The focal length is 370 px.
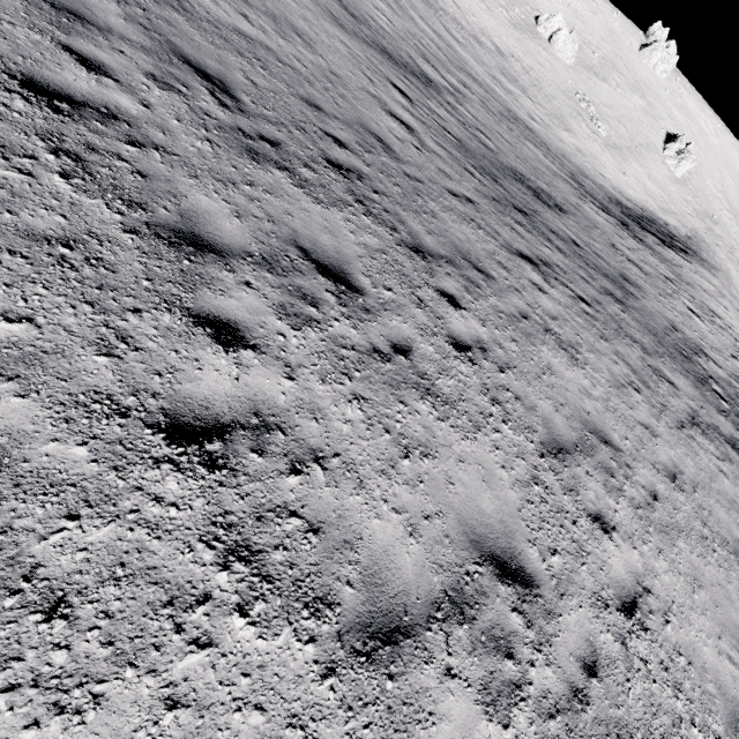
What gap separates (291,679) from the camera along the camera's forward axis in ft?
8.13

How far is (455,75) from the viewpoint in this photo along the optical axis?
72.3 ft

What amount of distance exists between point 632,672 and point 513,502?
231 cm

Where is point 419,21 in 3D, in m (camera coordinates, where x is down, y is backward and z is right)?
(-24.36, -25.86, 3.52)

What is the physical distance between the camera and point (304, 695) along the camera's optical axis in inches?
97.3

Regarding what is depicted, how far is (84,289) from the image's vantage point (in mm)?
3033

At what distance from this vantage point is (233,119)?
5727mm

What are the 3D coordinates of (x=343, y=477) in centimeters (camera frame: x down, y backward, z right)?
(101, -346, -24)

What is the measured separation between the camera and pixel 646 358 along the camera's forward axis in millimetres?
11016

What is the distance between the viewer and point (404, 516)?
3615 mm

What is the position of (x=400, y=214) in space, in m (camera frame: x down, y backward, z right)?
(-3.02, -7.19, 0.60)

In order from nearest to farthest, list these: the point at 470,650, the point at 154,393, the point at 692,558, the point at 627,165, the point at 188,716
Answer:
the point at 188,716 → the point at 154,393 → the point at 470,650 → the point at 692,558 → the point at 627,165

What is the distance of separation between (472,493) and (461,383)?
1.59 meters

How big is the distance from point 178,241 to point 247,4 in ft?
30.1

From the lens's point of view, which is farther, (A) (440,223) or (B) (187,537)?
(A) (440,223)

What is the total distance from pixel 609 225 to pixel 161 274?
1037 inches

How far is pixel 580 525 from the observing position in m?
5.14

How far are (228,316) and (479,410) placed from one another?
3508 millimetres

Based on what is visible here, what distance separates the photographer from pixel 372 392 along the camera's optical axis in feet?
13.9

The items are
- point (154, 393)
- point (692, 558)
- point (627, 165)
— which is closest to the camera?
point (154, 393)

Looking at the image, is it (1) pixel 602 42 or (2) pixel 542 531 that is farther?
(1) pixel 602 42

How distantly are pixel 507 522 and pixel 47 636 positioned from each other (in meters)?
4.16
